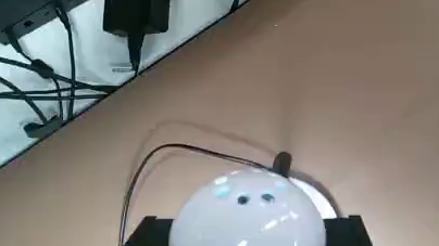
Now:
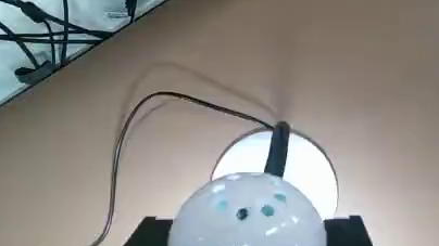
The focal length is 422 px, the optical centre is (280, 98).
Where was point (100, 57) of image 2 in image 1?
[106, 111]
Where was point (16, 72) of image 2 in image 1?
[25, 127]
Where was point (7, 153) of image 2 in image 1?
[15, 208]
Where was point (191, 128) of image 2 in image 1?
[195, 179]
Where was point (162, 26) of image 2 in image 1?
[165, 79]
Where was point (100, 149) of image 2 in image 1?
[106, 202]
